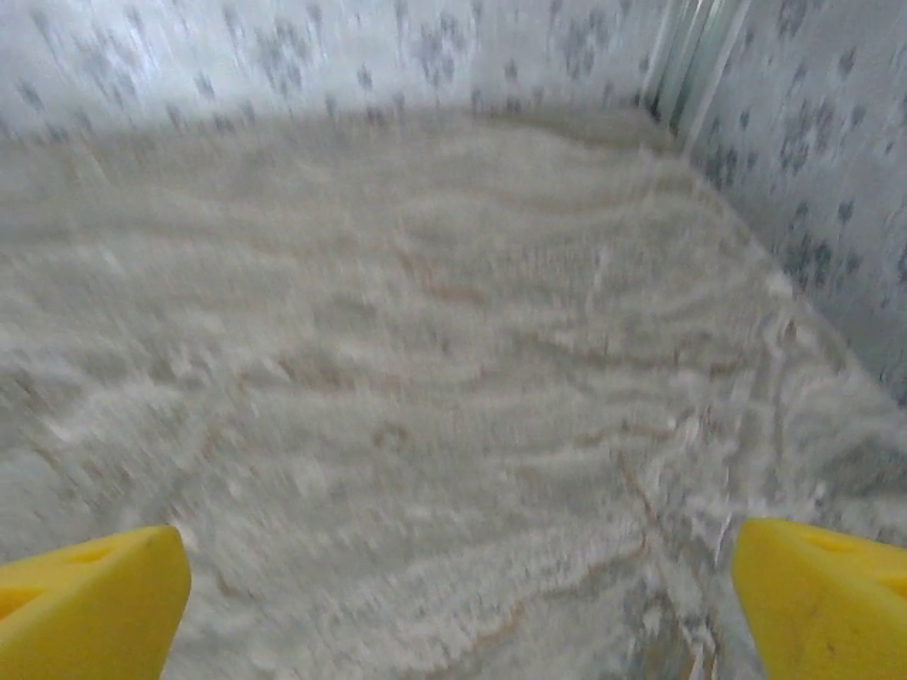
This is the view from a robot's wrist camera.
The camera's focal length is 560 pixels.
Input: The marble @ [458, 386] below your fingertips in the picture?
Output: Nope.
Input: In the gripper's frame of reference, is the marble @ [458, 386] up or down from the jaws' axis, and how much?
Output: Down 2 in.
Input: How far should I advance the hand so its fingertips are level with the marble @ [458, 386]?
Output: 6 in.
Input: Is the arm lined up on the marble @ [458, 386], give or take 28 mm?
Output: Nope.
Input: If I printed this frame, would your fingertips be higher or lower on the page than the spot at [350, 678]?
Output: Higher.
